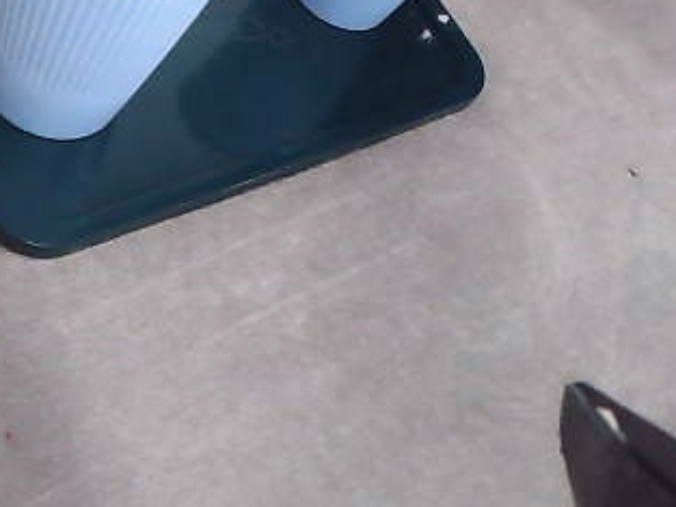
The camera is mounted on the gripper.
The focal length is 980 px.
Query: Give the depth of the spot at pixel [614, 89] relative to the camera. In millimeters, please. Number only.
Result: 555
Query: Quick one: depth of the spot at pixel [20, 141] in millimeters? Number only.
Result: 357
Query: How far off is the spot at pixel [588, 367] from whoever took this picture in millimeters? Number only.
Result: 446
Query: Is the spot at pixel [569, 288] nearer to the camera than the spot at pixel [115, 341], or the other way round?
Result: spot at pixel [115, 341]
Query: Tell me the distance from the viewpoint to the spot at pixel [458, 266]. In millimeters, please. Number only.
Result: 439
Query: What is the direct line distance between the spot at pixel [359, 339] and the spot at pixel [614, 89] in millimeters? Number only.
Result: 249
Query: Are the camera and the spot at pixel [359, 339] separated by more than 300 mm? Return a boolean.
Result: true
